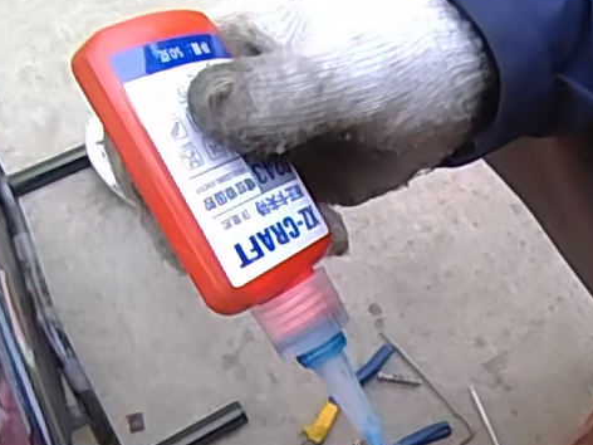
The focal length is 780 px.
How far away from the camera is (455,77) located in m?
0.273

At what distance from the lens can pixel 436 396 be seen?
0.793 meters

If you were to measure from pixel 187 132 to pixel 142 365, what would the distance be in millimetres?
634

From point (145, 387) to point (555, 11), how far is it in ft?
2.037

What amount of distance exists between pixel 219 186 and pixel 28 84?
825 mm

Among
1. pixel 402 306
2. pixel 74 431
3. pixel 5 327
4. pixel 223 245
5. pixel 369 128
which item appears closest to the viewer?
pixel 223 245

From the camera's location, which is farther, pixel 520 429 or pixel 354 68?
pixel 520 429

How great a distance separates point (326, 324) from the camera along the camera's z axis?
0.787 ft

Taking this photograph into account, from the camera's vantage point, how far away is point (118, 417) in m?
0.789

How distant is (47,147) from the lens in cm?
93.0

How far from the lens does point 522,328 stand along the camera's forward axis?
0.832m

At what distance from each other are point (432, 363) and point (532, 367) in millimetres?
104

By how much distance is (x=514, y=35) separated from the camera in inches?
11.55

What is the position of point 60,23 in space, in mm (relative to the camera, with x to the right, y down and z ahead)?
(-304, -257, 1017)

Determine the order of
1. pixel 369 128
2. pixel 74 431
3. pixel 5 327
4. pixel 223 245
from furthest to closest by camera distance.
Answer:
pixel 74 431, pixel 5 327, pixel 369 128, pixel 223 245

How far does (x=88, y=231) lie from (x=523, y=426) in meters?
0.522

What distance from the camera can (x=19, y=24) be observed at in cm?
101.6

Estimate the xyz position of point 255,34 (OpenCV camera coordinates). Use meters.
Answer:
(-0.014, -0.065, 0.271)

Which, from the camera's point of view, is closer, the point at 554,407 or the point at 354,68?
the point at 354,68

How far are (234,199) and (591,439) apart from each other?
0.525 m

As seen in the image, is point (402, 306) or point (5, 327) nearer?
point (5, 327)

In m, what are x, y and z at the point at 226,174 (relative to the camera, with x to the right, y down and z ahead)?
(-0.021, -0.014, 0.234)

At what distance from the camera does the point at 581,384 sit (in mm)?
792
